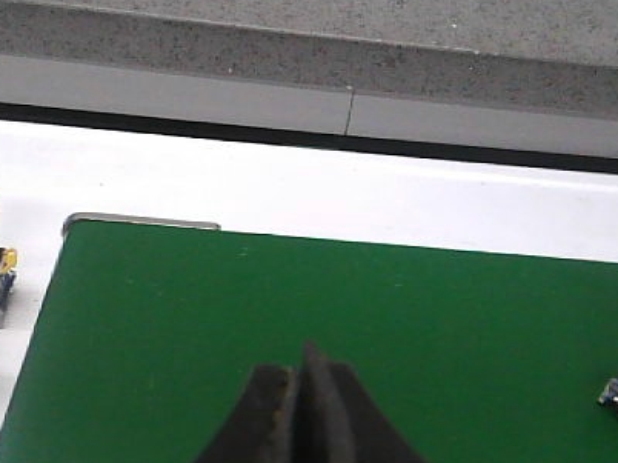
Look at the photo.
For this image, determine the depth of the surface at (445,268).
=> It's 0.397 m away.
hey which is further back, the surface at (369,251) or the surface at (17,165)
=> the surface at (17,165)
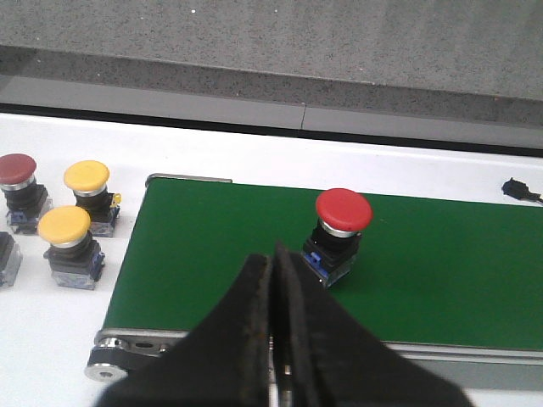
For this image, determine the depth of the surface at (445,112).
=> It's 0.542 m away.
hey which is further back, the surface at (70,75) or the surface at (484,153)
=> the surface at (484,153)
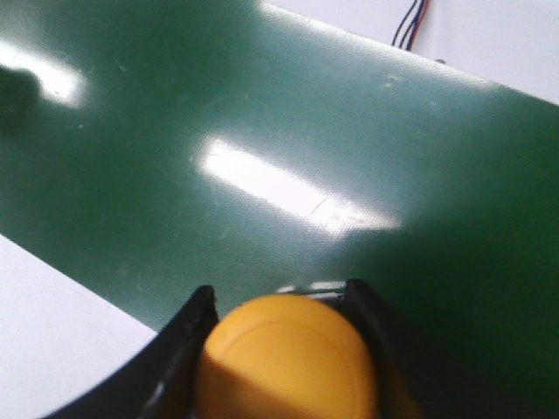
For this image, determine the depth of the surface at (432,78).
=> It's 0.159 m away.
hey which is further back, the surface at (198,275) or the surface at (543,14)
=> the surface at (543,14)
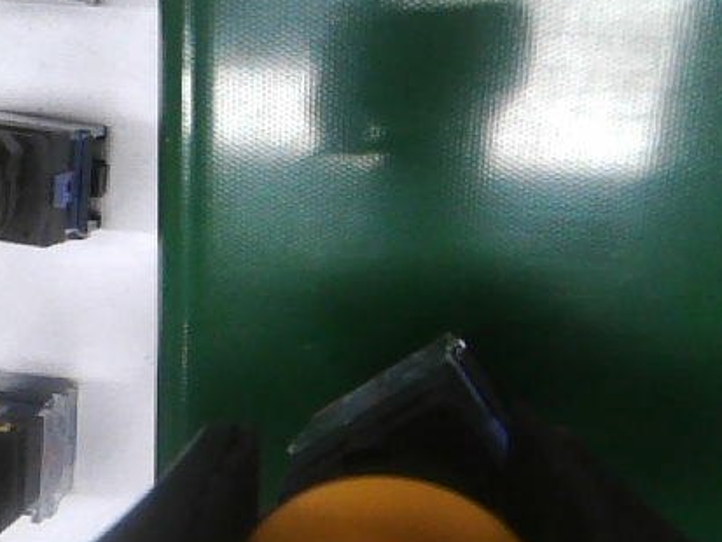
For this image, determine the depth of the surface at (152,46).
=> It's 0.234 m away.
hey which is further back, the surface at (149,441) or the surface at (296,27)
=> the surface at (149,441)
